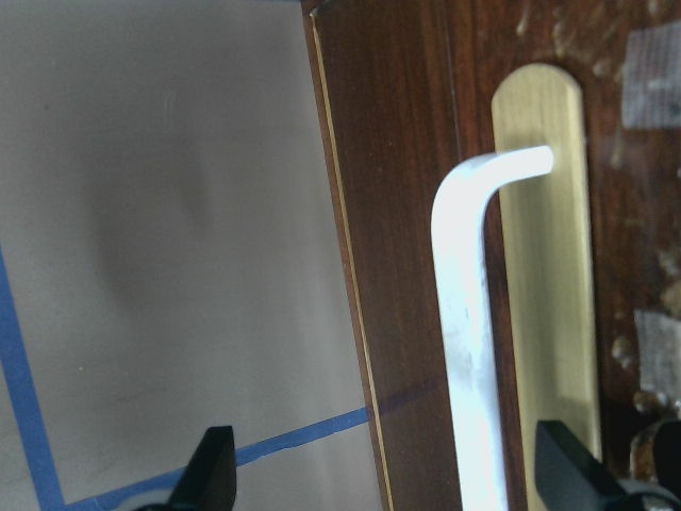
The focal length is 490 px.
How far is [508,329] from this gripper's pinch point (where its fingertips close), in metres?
0.05

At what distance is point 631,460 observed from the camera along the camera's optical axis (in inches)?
5.04

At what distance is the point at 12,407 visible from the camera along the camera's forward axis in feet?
0.72

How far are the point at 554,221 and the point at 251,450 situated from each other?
211mm

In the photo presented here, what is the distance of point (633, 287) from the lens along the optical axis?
0.383ft

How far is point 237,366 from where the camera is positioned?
0.26 metres

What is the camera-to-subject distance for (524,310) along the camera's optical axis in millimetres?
147

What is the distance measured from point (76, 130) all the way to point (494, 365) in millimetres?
202

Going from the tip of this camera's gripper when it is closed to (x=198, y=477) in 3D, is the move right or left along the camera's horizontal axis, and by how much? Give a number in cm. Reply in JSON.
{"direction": "left", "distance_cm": 4.7}

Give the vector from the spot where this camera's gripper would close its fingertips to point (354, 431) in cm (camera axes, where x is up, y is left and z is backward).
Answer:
(-4.8, 0.5, -13.8)

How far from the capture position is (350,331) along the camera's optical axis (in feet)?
0.95

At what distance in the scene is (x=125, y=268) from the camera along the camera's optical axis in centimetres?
23.4

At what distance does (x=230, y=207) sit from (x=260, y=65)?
74 mm

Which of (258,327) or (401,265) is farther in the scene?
(258,327)

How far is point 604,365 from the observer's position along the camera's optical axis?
0.13 m

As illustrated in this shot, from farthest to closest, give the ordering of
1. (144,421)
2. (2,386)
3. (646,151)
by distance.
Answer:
(144,421) > (2,386) > (646,151)

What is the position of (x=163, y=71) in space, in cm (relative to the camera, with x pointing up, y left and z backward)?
(8.8, 8.5, -23.2)

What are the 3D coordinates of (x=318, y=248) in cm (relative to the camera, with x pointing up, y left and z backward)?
(0.5, 1.4, -27.5)

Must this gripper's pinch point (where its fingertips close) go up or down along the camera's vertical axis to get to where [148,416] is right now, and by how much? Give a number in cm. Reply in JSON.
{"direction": "down", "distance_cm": 2.2}

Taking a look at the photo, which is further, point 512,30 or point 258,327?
point 258,327

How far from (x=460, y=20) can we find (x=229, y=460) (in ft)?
0.48

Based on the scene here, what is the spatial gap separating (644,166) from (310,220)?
18.3 centimetres

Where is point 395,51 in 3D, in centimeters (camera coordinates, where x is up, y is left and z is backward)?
(7.9, -2.0, -18.9)

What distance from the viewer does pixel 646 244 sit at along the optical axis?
112 millimetres

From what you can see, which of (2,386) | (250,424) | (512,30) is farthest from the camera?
(250,424)

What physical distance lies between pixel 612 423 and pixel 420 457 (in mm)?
136

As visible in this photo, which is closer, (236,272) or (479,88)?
(479,88)
